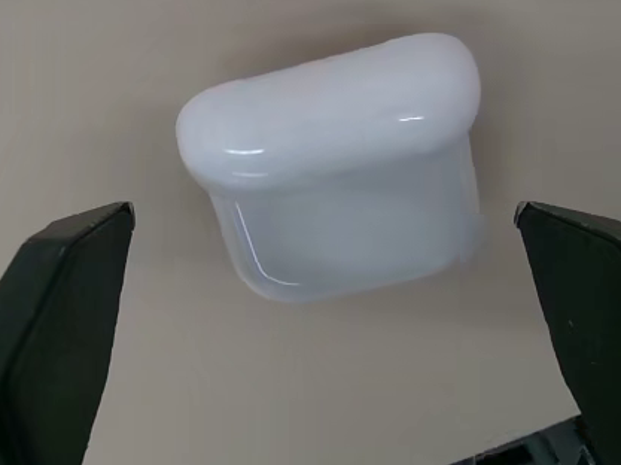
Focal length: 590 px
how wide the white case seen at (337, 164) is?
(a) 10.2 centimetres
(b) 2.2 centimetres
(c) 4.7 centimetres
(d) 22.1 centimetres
(c) 4.7 centimetres
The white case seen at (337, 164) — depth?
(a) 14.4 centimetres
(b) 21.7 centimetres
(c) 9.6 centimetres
(c) 9.6 centimetres
